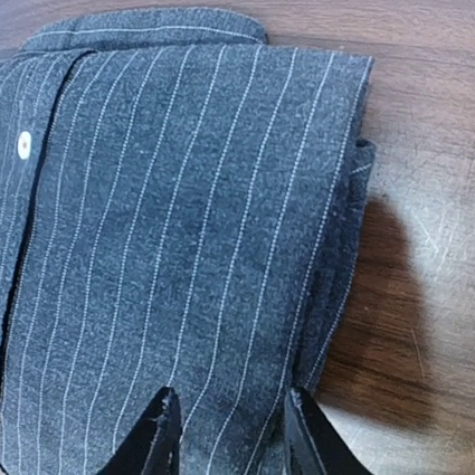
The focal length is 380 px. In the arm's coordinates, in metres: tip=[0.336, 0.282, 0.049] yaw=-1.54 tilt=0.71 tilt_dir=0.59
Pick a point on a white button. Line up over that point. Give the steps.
White button: at (25, 139)
Spot straight below the gripper: (252, 392)
Error right in the image ≈ -0.099 m
Error up in the image ≈ 0.094 m
Image right, in the arm's axes = (cos(yaw), sin(yaw)) = (cos(-1.54), sin(-1.54)) = (0.031, -1.000)
Image up, in the arm's axes = (-sin(yaw), cos(yaw)) = (1.000, 0.031)
Move = error right × image right + error up × image up = -0.099 × (0.031, -1.000) + 0.094 × (1.000, 0.031) = (0.091, 0.102) m
Target = tip + move = (0.336, 0.282) + (0.091, 0.102) = (0.427, 0.384) m
Length of the move = √(0.091² + 0.102²) = 0.137 m
Already lined up (within 0.02 m)? 0.137 ≥ 0.02, so no
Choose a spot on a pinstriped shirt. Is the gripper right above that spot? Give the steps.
Pinstriped shirt: at (136, 198)
Spot straight below the gripper: (252, 392)
Error right in the image ≈ -0.039 m
Error up in the image ≈ 0.062 m
Image right, in the arm's axes = (cos(yaw), sin(yaw)) = (cos(-1.54), sin(-1.54)) = (0.031, -1.000)
Image up, in the arm's axes = (-sin(yaw), cos(yaw)) = (1.000, 0.031)
Move = error right × image right + error up × image up = -0.039 × (0.031, -1.000) + 0.062 × (1.000, 0.031) = (0.061, 0.041) m
Target = tip + move = (0.336, 0.282) + (0.061, 0.041) = (0.397, 0.323) m
Length of the move = √(0.061² + 0.041²) = 0.073 m
Lined up (within 0.02 m)? 0.073 ≥ 0.02, so no
